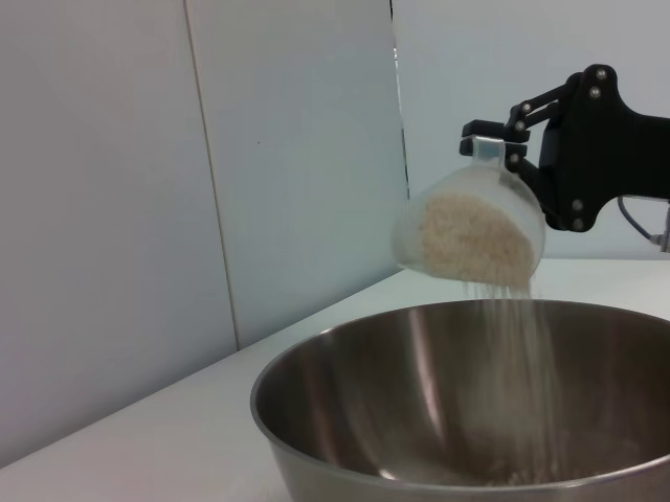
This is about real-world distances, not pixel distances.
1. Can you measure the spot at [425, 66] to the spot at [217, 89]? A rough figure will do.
14 inches.
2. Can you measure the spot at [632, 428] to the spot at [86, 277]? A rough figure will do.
16 inches.
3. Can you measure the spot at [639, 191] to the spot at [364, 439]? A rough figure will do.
8 inches.
